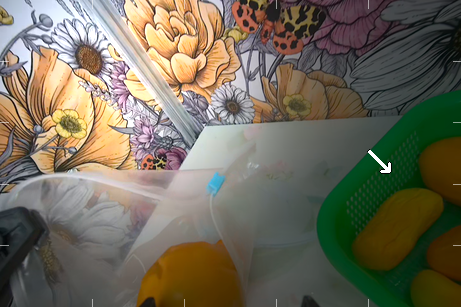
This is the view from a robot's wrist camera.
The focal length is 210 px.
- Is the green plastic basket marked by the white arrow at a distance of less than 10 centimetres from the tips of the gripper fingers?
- Nope
